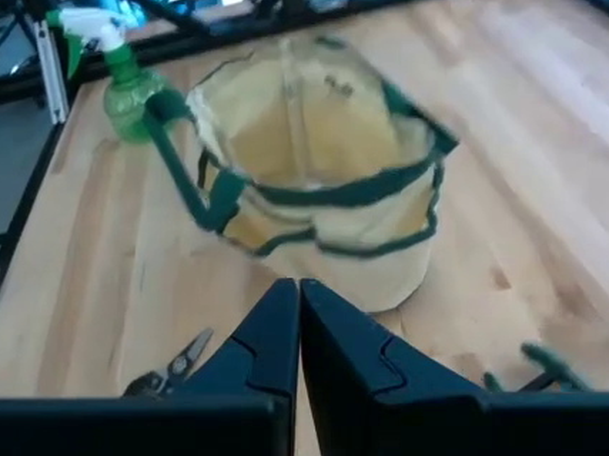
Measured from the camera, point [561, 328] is 33.1 cm away.
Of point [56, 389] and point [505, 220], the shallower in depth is point [56, 389].
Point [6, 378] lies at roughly 36.0 cm from the camera.
